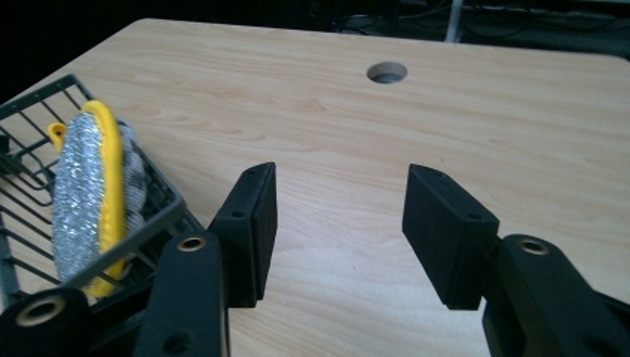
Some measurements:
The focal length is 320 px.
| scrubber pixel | (x=89, y=191) |
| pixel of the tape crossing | Not in frame. |
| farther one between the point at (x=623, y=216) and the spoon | Not visible. |
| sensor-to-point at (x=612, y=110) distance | 30.9 centimeters. |
